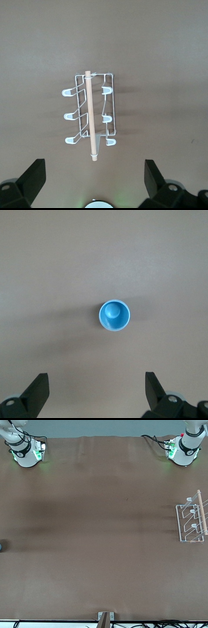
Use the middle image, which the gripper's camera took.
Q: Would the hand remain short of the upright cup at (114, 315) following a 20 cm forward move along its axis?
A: yes
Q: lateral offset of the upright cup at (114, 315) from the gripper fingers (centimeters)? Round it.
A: Roughly 4 cm right for the upright cup at (114, 315).
